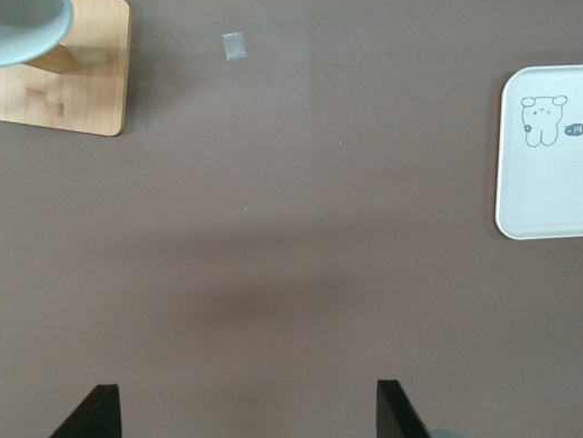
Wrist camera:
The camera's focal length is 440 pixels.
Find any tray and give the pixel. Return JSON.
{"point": [573, 189]}

